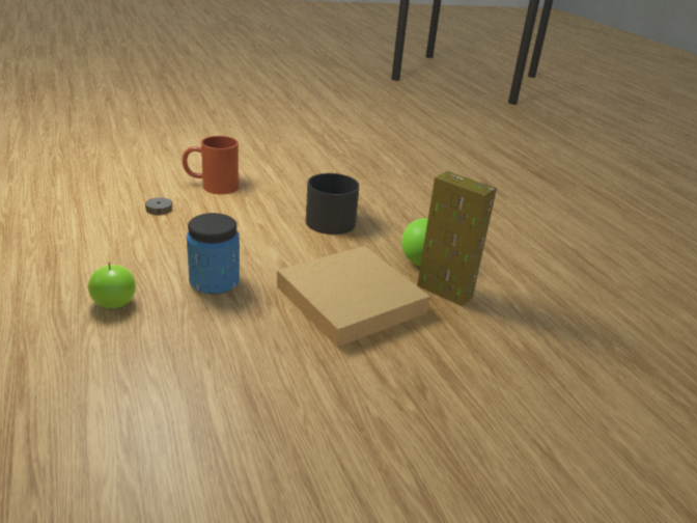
Need the closer of the mug seen at (x=216, y=164) and the box seen at (x=352, y=294) to the camera. Answer in a sentence.
Of the mug seen at (x=216, y=164) and the box seen at (x=352, y=294), the shallower in depth is the box.
Need the closer of the spot at (x=315, y=270) and the gear seen at (x=159, y=207) to the camera. Answer in a sentence.
Of the spot at (x=315, y=270) and the gear seen at (x=159, y=207), the shallower in depth is the spot at (x=315, y=270).
Need the closer of the spot at (x=576, y=498) and the jar seen at (x=213, y=252) to the camera. Answer in a sentence.
Of the spot at (x=576, y=498) and the jar seen at (x=213, y=252), the shallower in depth is the spot at (x=576, y=498).
Need the closer of the spot at (x=308, y=225) and the spot at (x=225, y=290) to the camera. Answer in a sentence.
Of the spot at (x=308, y=225) and the spot at (x=225, y=290), the shallower in depth is the spot at (x=225, y=290).
Say the depth of the spot at (x=323, y=187). Answer in a sentence.
The distance between the lens and the spot at (x=323, y=187) is 115.4cm.
is the spot at (x=349, y=181) closer than 50cm to the camera
No
does the spot at (x=256, y=242) sit further than 200cm away from the lens
No
How far from the box seen at (x=352, y=294) is the mug seen at (x=216, y=164)? Answer in a sentence.
A straight line from the mug seen at (x=216, y=164) to the box seen at (x=352, y=294) would be 43.5cm long.
